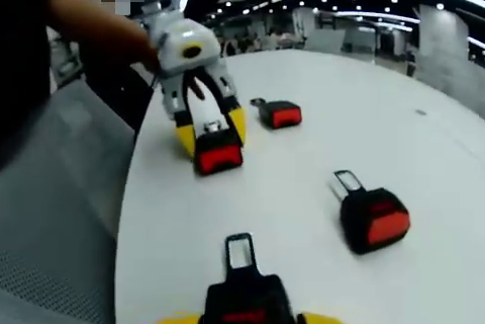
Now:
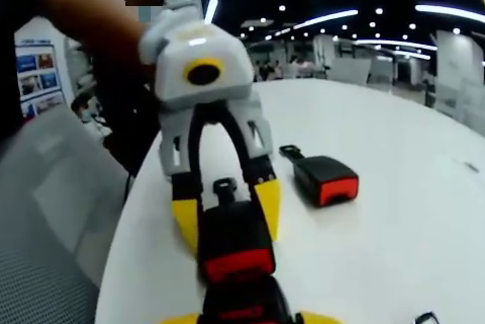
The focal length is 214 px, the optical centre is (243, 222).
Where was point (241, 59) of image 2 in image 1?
[214, 41]
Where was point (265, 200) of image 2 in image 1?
[236, 121]
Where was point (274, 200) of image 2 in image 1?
[242, 122]
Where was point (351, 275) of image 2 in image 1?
[293, 158]
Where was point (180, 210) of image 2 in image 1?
[181, 133]
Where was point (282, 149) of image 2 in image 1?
[252, 101]
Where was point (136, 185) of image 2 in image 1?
[141, 137]
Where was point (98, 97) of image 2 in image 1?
[87, 80]
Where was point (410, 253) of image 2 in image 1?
[340, 149]
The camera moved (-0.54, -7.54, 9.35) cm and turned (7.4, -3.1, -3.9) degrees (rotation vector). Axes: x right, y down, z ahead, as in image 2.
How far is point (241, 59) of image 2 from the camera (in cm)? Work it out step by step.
Same point in image 1: (214, 41)
Lens distortion: too large to triangulate
Depth by eye ≈ 11.4 cm
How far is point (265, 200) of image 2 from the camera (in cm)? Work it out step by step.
Same point in image 1: (236, 121)
Lens distortion: too large to triangulate
Depth by eye ≈ 16.6 cm
